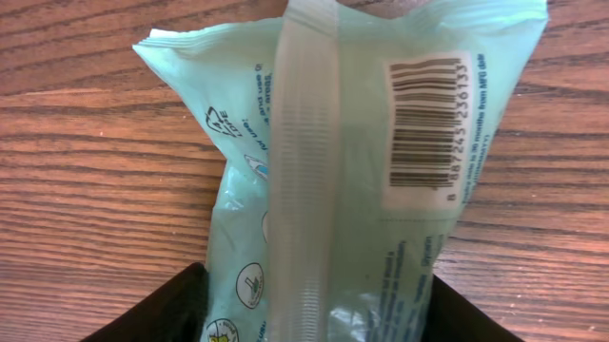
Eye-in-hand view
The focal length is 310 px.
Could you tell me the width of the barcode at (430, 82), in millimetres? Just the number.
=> 16
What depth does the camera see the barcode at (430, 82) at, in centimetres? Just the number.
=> 6.2
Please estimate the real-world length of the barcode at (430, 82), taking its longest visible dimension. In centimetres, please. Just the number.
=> 2.9
